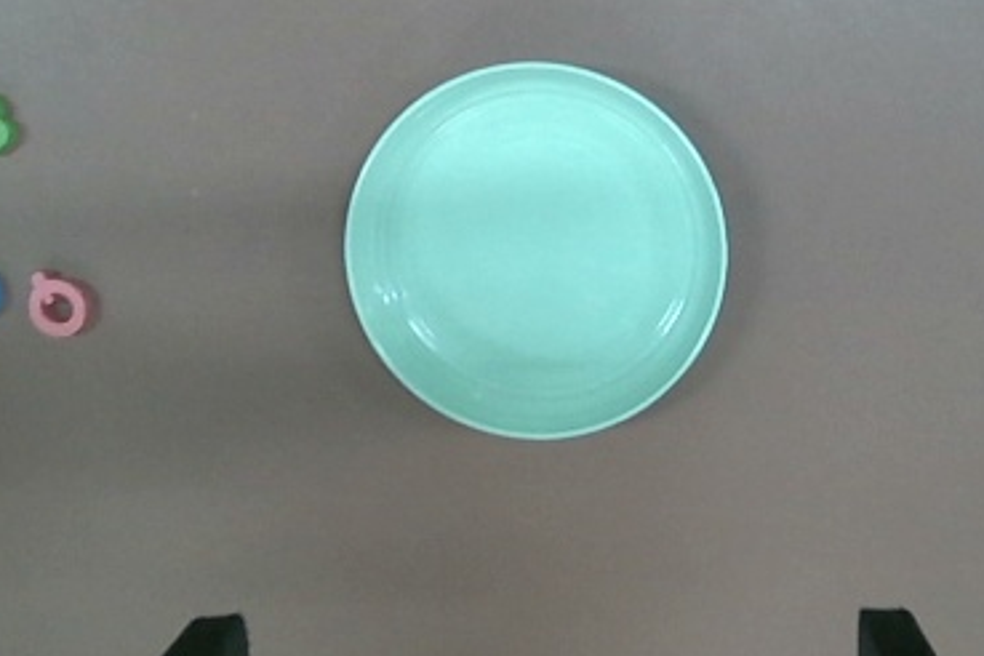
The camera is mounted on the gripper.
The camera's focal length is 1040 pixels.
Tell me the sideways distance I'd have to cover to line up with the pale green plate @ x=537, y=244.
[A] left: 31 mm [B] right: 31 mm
[A]
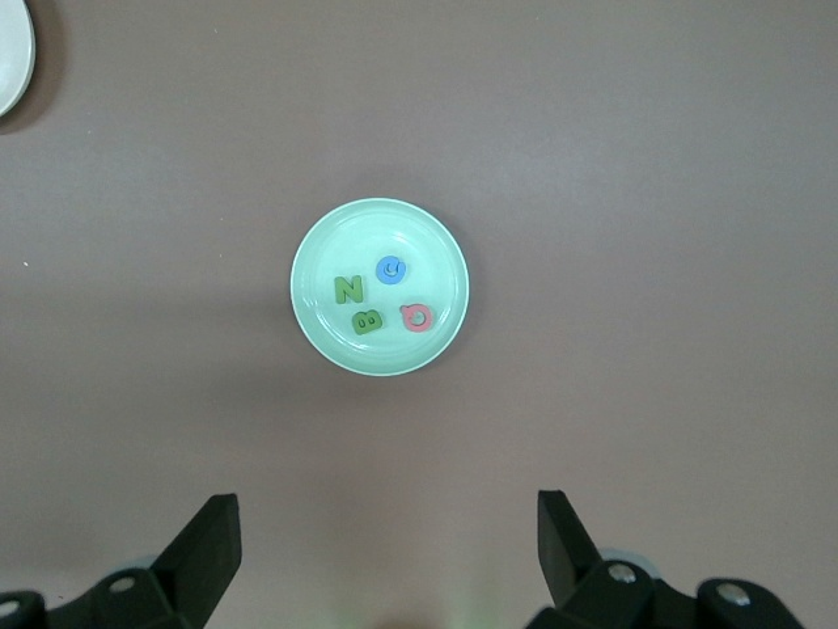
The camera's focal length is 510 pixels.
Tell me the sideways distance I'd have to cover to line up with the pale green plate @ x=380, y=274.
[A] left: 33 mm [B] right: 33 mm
[A]
